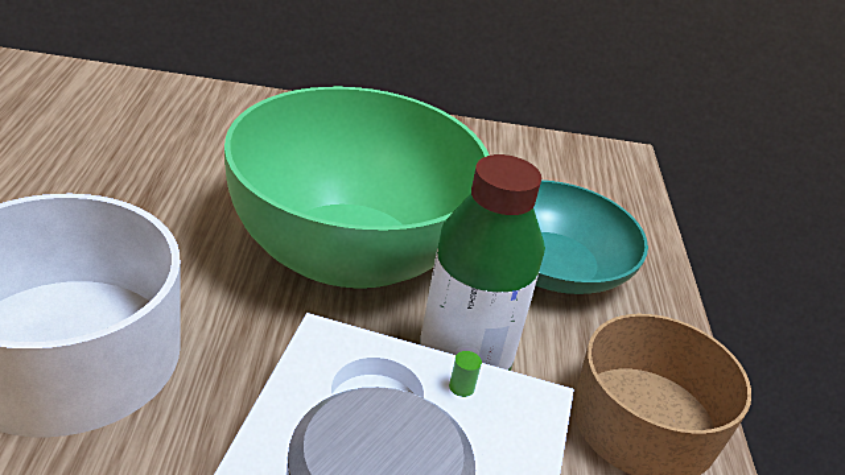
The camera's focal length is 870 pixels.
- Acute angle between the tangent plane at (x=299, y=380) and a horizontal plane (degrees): 0 degrees
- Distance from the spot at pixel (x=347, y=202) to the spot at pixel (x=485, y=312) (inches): 7.2in
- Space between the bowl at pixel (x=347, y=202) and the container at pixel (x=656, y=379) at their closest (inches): 3.4in
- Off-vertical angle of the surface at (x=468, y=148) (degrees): 3 degrees
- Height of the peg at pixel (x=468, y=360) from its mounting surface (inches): 0.7in
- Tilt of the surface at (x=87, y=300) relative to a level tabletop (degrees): 0 degrees
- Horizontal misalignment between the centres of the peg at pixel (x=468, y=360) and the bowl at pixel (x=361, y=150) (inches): 6.0in
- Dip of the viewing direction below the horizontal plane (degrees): 36 degrees
